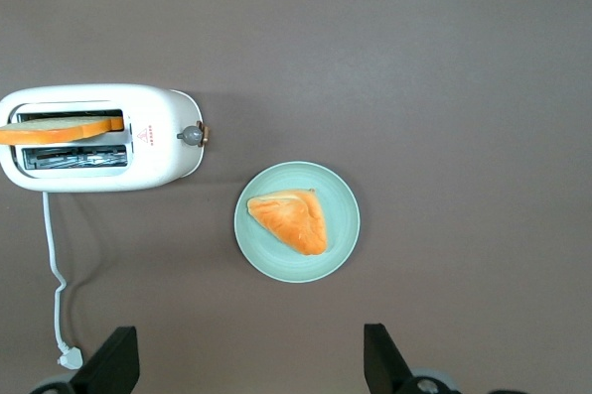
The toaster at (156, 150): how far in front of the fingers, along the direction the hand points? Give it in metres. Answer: Around 0.308 metres forward.
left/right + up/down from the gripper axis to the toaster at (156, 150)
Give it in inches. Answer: Move the gripper 5.4 inches left and 2.5 inches up.
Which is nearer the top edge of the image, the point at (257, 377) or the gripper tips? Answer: The gripper tips are nearer the top of the image than the point at (257, 377).
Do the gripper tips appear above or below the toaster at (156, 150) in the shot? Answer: The gripper tips appear below the toaster at (156, 150) in the shot.
